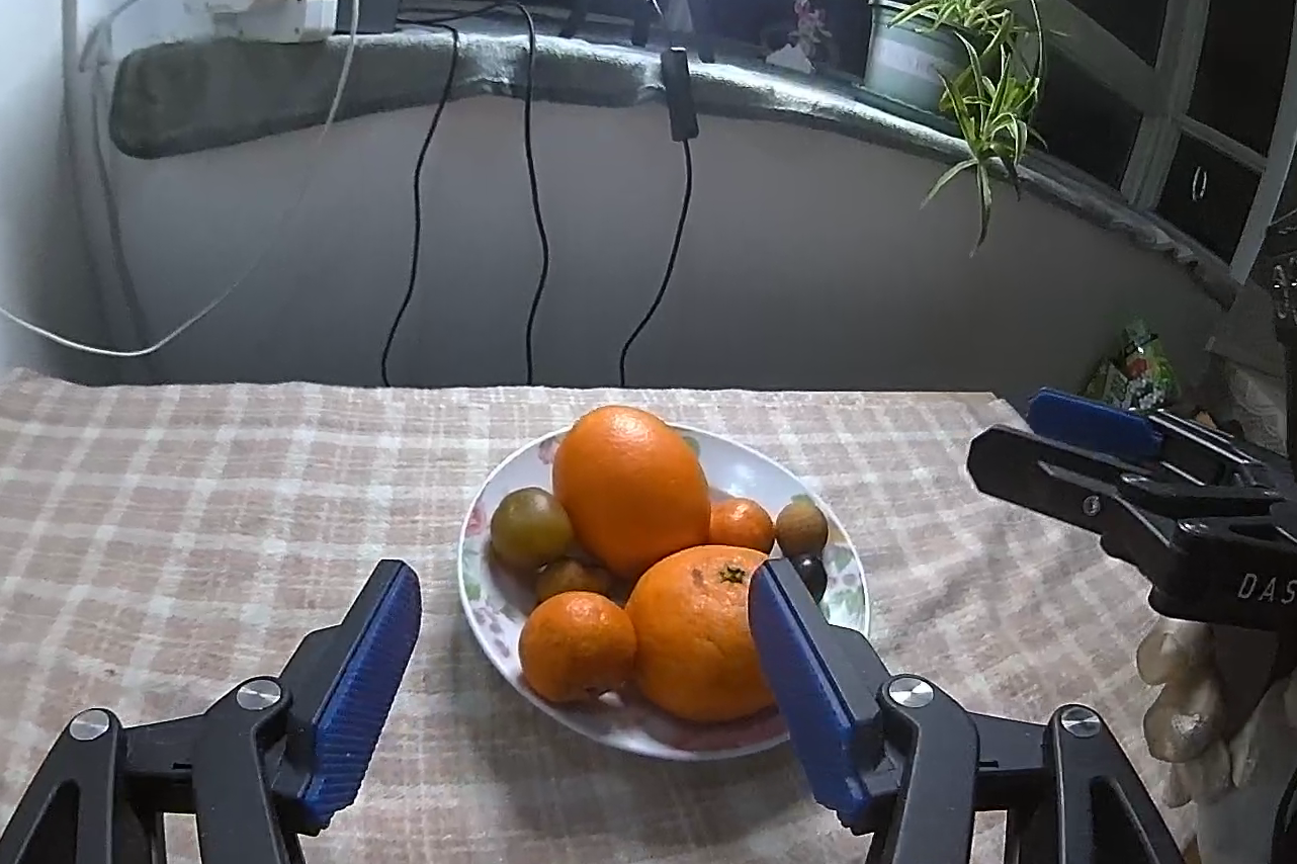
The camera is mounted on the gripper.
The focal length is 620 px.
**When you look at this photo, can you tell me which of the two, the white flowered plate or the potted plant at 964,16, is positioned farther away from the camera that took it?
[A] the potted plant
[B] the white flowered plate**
A

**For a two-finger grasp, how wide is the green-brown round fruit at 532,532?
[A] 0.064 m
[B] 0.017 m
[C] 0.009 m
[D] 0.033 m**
D

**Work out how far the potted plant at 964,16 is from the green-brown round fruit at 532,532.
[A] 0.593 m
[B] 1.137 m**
A

